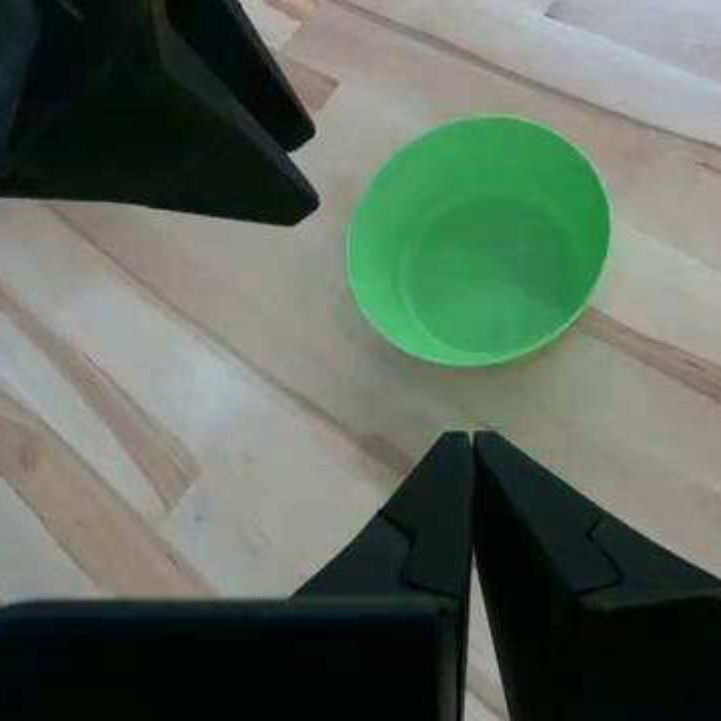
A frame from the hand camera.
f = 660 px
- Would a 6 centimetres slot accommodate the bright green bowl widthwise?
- No
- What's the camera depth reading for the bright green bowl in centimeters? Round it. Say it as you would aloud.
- Thirty-four centimetres
